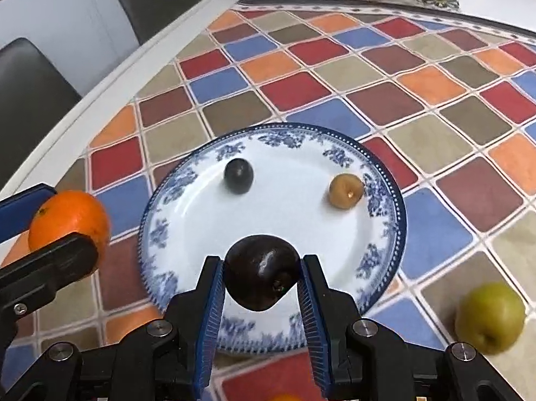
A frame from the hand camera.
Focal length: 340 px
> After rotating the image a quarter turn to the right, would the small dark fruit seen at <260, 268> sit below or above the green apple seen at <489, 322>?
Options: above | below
above
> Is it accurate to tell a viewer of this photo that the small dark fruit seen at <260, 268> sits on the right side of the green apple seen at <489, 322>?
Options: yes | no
no
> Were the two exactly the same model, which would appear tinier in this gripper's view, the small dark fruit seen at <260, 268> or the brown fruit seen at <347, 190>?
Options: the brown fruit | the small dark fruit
the brown fruit
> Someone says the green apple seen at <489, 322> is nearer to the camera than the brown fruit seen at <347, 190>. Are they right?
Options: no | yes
yes
